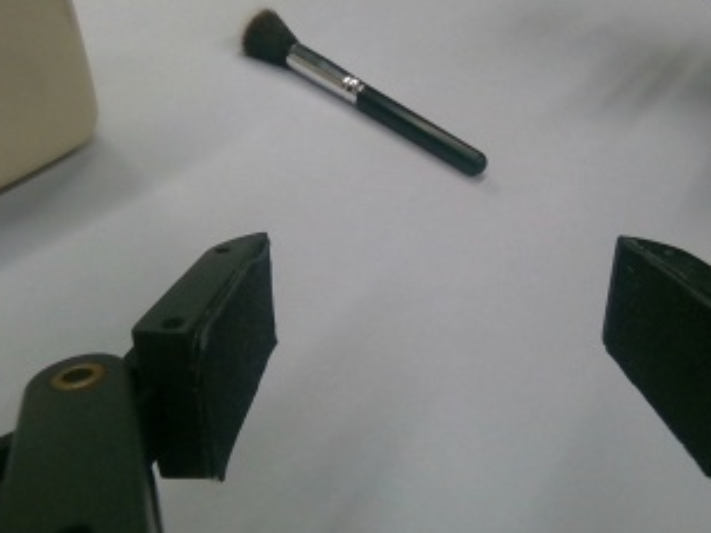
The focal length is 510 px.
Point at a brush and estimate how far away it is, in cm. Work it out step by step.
Position in the image: (271, 43)
Opposite edges: (247, 26), (484, 155)
Span in the image = sqrt((484 - 247)**2 + (155 - 26)**2) = 270 px
Actual span ~ 14.4 cm
Distance = focal length * actual span / span in the image = 510 * 14.4 / 270 = 27.2 cm
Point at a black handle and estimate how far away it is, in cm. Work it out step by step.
Position in the image: (374, 104)
Opposite edges: (358, 94), (483, 169)
Span in the image = sqrt((483 - 358)**2 + (169 - 94)**2) = 146 px
Actual span ~ 7.5 cm
Distance = focal length * actual span / span in the image = 510 * 7.5 / 146 = 26.2 cm
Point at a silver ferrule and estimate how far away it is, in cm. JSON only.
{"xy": [303, 59], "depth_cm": 27.0}
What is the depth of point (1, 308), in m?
0.166
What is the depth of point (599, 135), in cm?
31.1
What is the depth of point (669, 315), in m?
0.087
